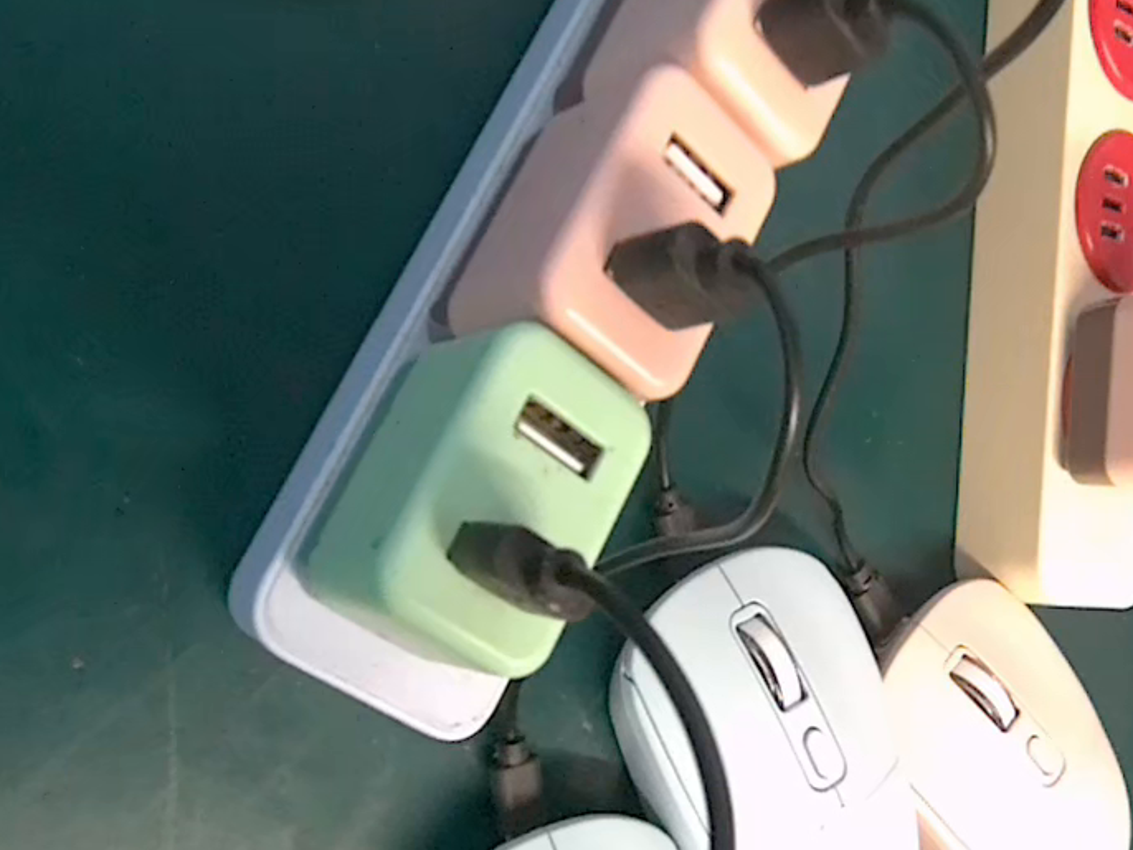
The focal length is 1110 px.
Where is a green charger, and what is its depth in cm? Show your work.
Position in the image: (514, 439)
Edge pixels: (406, 645), (564, 342)
Apparent span = √((564 − 406)² + (645 − 342)²) = 342 px
Physical span ≈ 4.2 cm
Distance from the camera = focal length × physical span / apparent span = 1110 × 4.2 / 342 = 13.6 cm
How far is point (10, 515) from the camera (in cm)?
17.1
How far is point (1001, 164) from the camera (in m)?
0.279
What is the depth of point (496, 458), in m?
0.142
